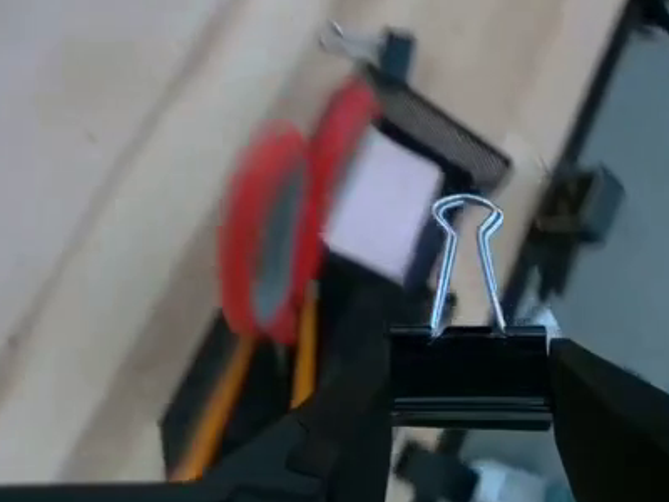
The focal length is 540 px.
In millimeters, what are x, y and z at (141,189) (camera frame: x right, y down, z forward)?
(-91, -29, 274)

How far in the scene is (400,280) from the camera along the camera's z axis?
0.30m

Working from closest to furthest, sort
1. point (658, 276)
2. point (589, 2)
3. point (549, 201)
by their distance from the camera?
point (549, 201) < point (589, 2) < point (658, 276)

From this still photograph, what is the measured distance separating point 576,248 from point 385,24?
0.18 m

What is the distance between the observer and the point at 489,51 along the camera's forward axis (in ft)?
1.16

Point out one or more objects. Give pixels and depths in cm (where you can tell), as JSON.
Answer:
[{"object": "black binder clip", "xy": [469, 375], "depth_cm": 9.5}, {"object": "silver wire handles", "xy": [465, 260]}]

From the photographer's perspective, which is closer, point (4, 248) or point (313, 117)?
point (4, 248)

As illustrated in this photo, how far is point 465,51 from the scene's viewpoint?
0.35 metres

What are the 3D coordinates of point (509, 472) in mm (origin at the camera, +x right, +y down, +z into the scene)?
(105, 133, 310)

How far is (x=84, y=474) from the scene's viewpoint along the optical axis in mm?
261

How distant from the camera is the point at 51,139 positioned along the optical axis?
0.869 ft

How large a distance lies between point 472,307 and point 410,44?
163 millimetres

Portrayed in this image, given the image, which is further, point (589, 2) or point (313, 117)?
point (589, 2)

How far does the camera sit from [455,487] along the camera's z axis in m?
0.31

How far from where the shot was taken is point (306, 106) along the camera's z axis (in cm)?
30.6

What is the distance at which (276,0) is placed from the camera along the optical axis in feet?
1.01

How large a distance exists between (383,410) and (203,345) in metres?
0.20

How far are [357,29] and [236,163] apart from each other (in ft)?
0.36
